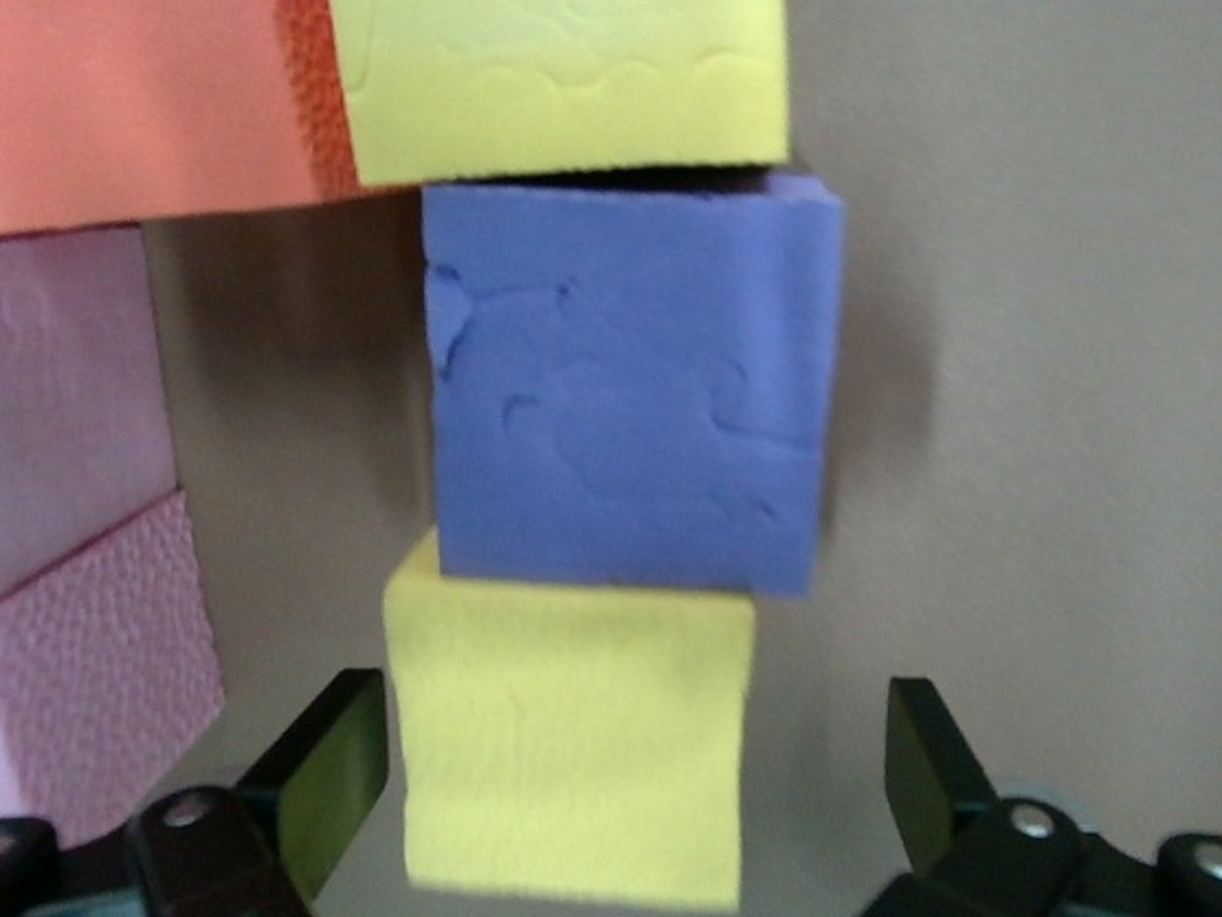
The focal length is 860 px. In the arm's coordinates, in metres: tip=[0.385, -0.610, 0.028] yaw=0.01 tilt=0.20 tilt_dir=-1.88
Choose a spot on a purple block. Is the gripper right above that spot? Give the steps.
Purple block: at (634, 333)
Spot straight below the gripper: (639, 720)
Error right in the picture ≈ 0.005 m
Error up in the picture ≈ 0.080 m
Picture right, in the arm's axes = (cos(yaw), sin(yaw)) = (cos(0.01), sin(0.01)) = (1.000, 0.010)
Picture up, in the arm's axes = (-sin(yaw), cos(yaw)) = (-0.010, 1.000)
Move = error right × picture right + error up × picture up = 0.005 × (1.000, 0.010) + 0.080 × (-0.010, 1.000) = (0.004, 0.080) m
Goal = tip + move = (0.385, -0.610) + (0.004, 0.080) = (0.389, -0.530) m
Distance to move = √(0.004² + 0.080²) = 0.080 m
Lined up (within 0.02 m)? 0.080 ≥ 0.02, so no
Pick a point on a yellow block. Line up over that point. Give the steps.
Yellow block: at (546, 16)
Spot straight below the gripper: (639, 720)
Error right in the picture ≈ -0.006 m
Error up in the picture ≈ 0.122 m
Picture right, in the arm's axes = (cos(yaw), sin(yaw)) = (cos(0.01), sin(0.01)) = (1.000, 0.010)
Picture up, in the arm's axes = (-sin(yaw), cos(yaw)) = (-0.010, 1.000)
Move = error right × picture right + error up × picture up = -0.006 × (1.000, 0.010) + 0.122 × (-0.010, 1.000) = (-0.007, 0.122) m
Goal = tip + move = (0.385, -0.610) + (-0.007, 0.122) = (0.378, -0.488) m
Distance to move = √((-0.007)² + 0.122²) = 0.122 m
Already lined up (within 0.02 m)? 0.122 ≥ 0.02, so no
